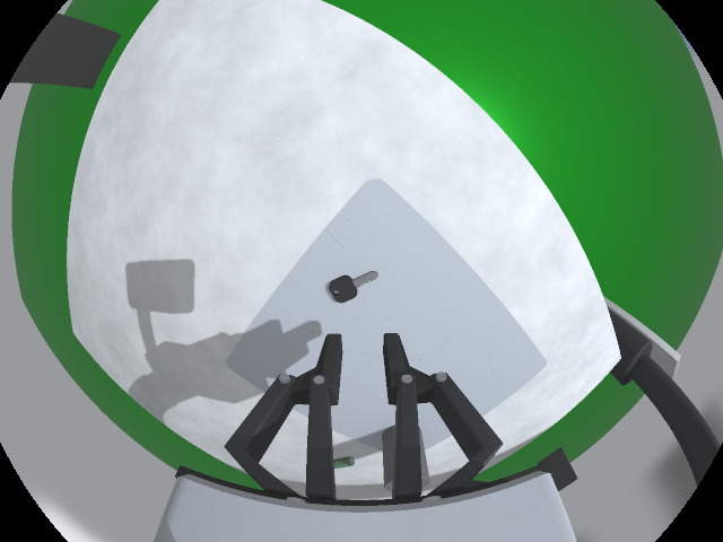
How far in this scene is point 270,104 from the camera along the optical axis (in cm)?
13.4

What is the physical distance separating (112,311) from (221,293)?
20.5 cm

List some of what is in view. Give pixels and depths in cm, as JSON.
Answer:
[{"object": "battery", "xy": [343, 462], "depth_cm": 25.8}, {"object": "key", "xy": [349, 286], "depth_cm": 17.5}]

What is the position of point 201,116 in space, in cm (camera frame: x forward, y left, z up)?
(13.4, 12.0, 11.6)

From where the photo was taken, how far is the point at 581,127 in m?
0.698

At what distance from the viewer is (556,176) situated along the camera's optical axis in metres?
0.800

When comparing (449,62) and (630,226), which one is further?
(630,226)

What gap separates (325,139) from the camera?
0.473 ft

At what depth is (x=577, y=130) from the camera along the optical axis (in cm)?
70.8

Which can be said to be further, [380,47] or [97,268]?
[97,268]

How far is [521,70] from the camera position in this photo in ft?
2.114

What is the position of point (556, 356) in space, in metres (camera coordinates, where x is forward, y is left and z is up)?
(0.207, -0.218, -0.095)

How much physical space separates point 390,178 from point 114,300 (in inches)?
13.24

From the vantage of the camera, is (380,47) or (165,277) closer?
(380,47)

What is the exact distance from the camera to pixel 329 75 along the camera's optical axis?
128mm

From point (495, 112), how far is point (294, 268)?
100.5 cm

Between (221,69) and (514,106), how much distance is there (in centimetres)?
106.2

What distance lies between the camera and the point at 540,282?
6.94 inches
